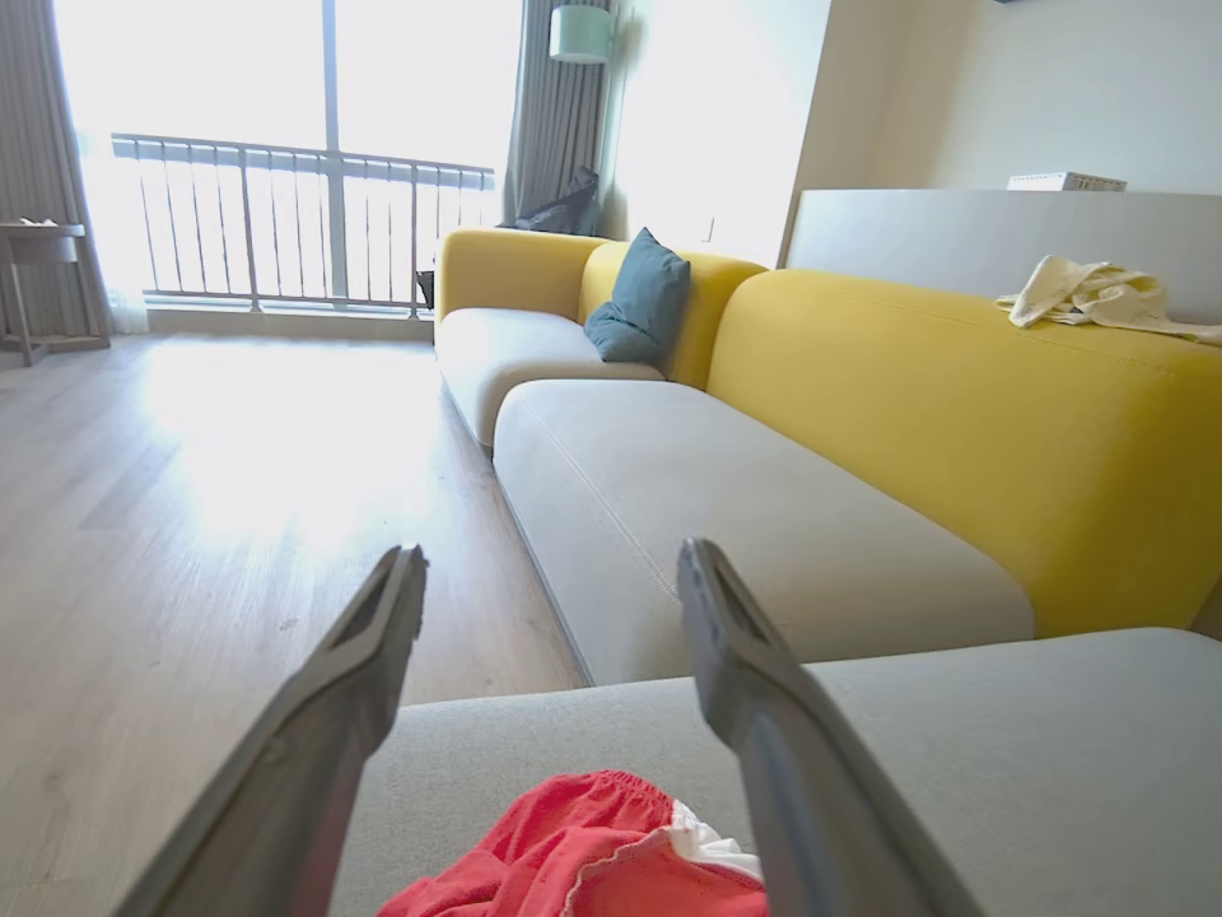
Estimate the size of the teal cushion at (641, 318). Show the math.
Real size ≈ 32.7 cm
Opposite edges: (616, 362), (679, 256)
Size in the image = √((679 - 616)² + (362 - 256)²) = 123 px
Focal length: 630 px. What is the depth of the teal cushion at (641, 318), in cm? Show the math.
Distance = focal length · real size / size in the image = 630 · 32.7 / 123 = 167.5 cm
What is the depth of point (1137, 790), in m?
0.459
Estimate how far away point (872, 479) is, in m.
1.090
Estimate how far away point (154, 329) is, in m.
3.174
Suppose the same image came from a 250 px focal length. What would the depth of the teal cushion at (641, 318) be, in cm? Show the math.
Distance = focal length · real size / size in the image = 250 · 32.7 / 123 = 66.5 cm
